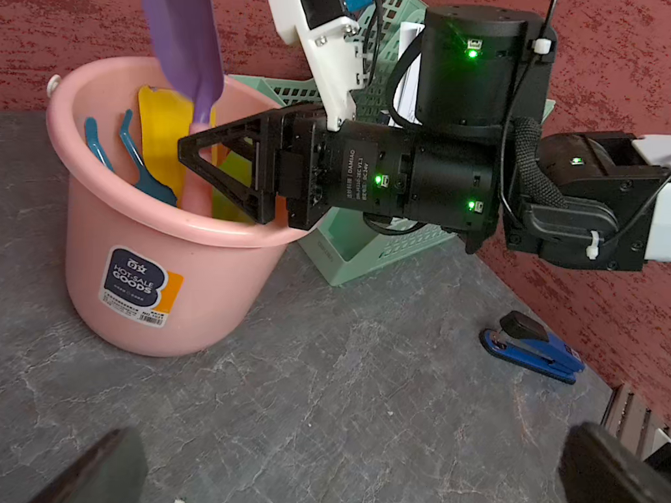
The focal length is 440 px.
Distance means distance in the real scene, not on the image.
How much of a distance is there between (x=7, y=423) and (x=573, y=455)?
37.6cm

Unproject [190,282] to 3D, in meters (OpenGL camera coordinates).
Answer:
(-0.105, -0.019, -0.329)

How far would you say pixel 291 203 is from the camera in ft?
0.923

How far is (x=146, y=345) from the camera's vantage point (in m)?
0.381

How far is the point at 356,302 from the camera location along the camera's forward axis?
1.876 ft

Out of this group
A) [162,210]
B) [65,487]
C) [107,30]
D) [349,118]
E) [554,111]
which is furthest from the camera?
[554,111]

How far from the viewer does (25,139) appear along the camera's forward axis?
51.1 cm

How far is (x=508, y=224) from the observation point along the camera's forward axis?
0.821 feet

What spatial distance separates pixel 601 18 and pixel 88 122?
0.676 metres

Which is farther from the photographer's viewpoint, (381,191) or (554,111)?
(554,111)

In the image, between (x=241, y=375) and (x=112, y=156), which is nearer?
(x=112, y=156)

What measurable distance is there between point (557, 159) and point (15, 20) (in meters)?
0.583

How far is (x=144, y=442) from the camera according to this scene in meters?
0.366

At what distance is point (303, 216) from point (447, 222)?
8.9cm

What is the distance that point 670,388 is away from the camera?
2.185 feet

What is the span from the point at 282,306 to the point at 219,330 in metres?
0.121

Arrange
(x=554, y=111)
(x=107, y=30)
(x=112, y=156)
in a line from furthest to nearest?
(x=554, y=111), (x=107, y=30), (x=112, y=156)

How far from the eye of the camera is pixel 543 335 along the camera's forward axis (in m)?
0.602

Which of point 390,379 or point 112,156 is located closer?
point 112,156

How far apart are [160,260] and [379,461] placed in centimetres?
27.6

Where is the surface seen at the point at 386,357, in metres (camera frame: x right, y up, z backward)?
(0.062, -0.114, -0.535)

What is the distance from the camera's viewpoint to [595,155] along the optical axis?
0.828ft

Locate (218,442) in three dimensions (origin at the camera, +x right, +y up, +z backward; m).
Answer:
(-0.096, -0.146, -0.390)
